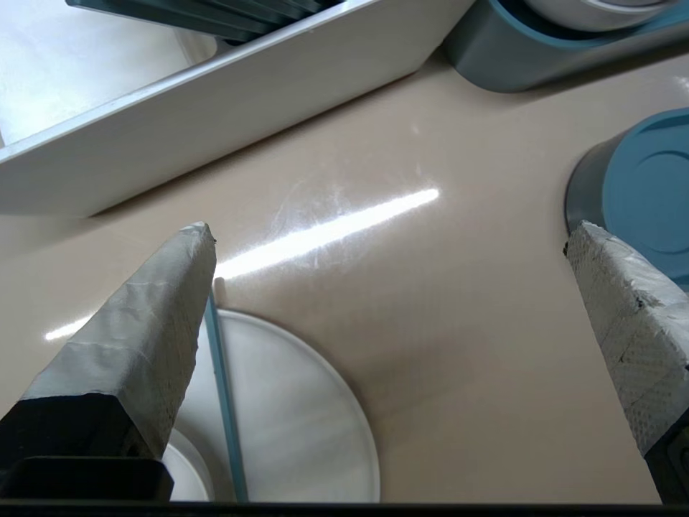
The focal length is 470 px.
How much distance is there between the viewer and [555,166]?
0.34m

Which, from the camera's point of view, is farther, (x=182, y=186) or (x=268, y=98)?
(x=182, y=186)

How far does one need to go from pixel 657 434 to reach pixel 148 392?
0.328ft

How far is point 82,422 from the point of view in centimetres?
7.6

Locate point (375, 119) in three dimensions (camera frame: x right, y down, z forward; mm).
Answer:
(22, -96, 324)

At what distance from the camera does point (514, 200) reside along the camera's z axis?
0.33 metres

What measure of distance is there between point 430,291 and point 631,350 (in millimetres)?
223

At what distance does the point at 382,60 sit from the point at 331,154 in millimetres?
76

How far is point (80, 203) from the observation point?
0.26 m

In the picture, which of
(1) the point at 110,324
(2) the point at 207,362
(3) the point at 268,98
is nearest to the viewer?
(1) the point at 110,324

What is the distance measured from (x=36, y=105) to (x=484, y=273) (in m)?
0.28

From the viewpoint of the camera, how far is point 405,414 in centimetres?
32.0

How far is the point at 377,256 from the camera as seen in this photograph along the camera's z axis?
321 mm

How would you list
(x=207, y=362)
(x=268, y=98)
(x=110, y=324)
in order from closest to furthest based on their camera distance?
1. (x=110, y=324)
2. (x=268, y=98)
3. (x=207, y=362)

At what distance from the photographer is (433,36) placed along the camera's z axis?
26.3 centimetres

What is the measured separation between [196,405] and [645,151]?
34.4cm

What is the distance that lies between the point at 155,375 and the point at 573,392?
1.048 feet

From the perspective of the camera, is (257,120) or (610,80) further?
(610,80)

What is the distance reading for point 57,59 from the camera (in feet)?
0.70

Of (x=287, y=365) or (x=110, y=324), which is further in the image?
(x=287, y=365)

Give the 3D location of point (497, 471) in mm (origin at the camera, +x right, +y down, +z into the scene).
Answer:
(108, 150, 326)

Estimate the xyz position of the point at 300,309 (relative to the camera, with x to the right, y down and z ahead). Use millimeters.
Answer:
(-30, 34, 315)

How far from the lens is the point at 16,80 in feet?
0.69
